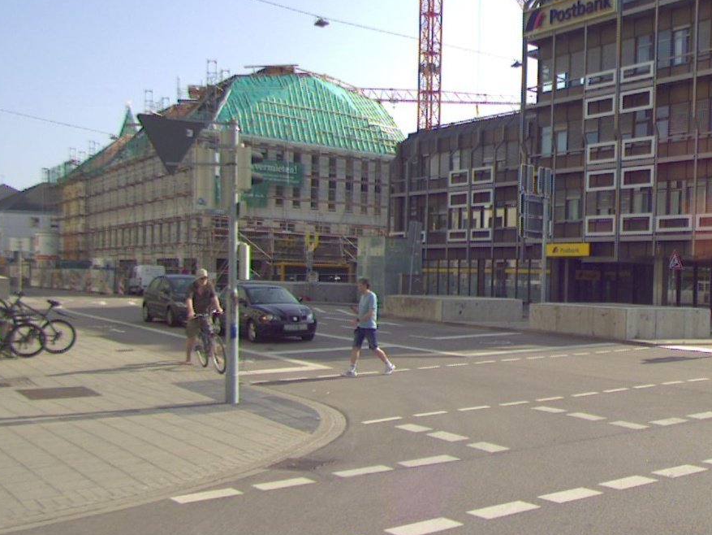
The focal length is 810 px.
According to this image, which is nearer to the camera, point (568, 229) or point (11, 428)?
point (11, 428)

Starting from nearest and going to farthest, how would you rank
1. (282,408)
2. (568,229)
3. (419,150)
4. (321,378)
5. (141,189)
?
1. (282,408)
2. (321,378)
3. (568,229)
4. (419,150)
5. (141,189)

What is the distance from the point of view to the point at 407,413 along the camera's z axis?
10.1m

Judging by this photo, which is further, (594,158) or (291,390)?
(594,158)

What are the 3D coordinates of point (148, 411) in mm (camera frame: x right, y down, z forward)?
(-2491, 1729, 10622)

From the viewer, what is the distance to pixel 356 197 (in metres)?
76.0

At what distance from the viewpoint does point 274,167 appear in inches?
2803

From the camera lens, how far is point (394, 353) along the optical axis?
1782cm

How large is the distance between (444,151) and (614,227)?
20947 millimetres

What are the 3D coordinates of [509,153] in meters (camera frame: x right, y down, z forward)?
(10.76, -7.73, 55.86)

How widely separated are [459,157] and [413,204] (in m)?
6.53

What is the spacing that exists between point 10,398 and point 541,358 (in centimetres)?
946

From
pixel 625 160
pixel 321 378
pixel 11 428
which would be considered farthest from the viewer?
pixel 625 160

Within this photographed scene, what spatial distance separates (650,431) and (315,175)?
65.7 m

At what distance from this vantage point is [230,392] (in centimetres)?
1125

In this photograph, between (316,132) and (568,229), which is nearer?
(568,229)

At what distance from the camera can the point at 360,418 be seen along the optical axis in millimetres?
9960

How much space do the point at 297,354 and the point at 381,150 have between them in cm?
6117

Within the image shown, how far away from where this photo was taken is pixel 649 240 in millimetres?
42473

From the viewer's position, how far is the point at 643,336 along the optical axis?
20383 millimetres

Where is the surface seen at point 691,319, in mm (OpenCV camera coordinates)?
(9406, 1401, 21437)

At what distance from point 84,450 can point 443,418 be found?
3863 millimetres

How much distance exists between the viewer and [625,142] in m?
43.0
